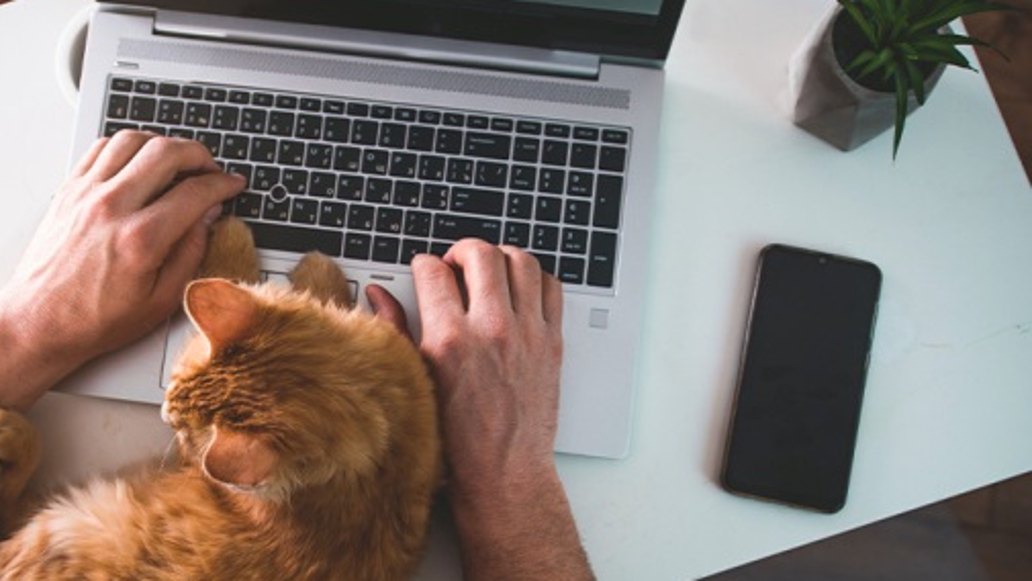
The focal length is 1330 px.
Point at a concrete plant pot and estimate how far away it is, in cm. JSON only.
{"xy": [838, 91], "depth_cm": 81.4}
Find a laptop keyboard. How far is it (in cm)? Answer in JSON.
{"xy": [397, 172], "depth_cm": 83.2}
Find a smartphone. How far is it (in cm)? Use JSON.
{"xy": [802, 379], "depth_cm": 81.3}
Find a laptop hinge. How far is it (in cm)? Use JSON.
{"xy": [379, 43], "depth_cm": 83.6}
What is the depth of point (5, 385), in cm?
80.5
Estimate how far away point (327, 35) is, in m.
0.836
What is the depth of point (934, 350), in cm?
83.0
